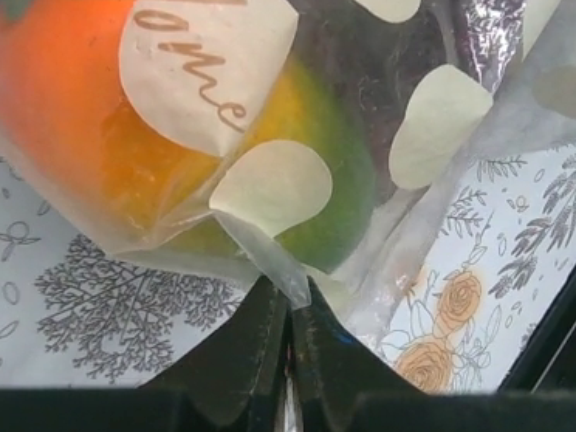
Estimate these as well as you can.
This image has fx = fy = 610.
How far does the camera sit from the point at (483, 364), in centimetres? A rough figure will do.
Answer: 31 centimetres
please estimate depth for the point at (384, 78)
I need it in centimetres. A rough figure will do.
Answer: 12 centimetres
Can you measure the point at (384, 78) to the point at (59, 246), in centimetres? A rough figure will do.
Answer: 12 centimetres
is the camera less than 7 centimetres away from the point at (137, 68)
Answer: no
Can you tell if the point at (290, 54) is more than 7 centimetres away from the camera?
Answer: yes
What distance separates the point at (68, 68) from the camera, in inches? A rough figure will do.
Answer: 4 inches
